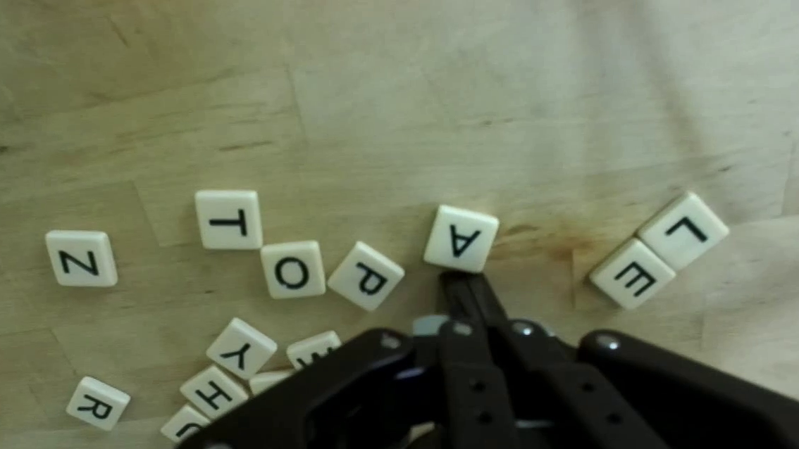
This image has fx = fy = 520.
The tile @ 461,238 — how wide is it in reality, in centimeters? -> 2.0 centimeters
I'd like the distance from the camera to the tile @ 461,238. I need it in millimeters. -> 160 millimeters
